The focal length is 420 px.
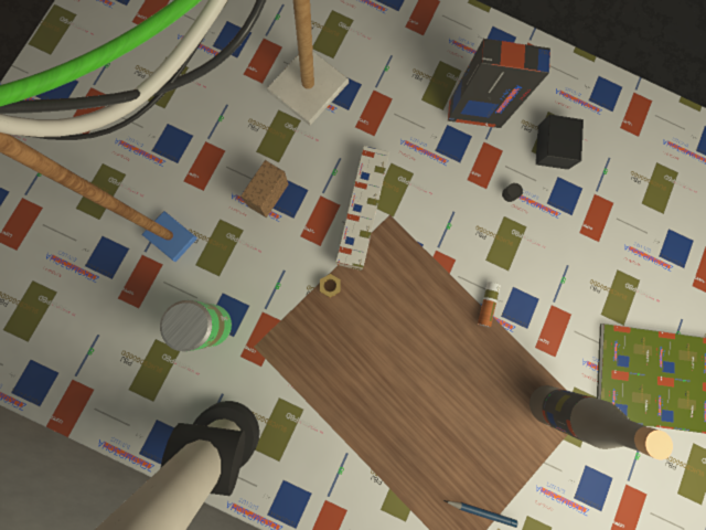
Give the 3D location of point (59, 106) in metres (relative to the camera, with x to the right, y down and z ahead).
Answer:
(-0.236, -0.127, 0.341)

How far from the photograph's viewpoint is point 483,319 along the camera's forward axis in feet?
2.210

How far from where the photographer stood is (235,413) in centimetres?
61.6

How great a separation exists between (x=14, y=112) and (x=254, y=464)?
537mm

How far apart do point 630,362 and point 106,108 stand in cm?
79.7

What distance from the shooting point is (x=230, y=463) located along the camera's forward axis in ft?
1.617

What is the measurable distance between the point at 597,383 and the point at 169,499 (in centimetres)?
64.4

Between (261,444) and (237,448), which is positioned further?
(261,444)

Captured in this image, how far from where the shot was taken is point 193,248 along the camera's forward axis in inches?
26.80

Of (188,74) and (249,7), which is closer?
(188,74)

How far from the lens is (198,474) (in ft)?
1.395

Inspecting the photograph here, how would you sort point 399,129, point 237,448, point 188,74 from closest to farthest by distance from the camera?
point 188,74
point 237,448
point 399,129

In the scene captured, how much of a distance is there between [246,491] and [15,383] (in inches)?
15.05

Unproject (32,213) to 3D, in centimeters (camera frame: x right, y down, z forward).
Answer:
(-50.9, -8.1, 67.3)

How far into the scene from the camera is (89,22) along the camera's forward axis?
2.374 ft

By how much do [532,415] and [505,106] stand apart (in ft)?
1.616

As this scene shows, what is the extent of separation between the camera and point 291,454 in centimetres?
64.6

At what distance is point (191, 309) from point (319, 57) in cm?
47.2

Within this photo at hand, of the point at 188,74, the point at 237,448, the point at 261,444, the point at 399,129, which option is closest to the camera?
the point at 188,74

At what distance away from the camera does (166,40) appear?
728 millimetres

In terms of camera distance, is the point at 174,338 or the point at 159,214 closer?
the point at 174,338

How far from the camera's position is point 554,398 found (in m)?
0.620

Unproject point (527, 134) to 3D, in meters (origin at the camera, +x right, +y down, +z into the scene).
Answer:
(0.307, -0.229, 0.744)
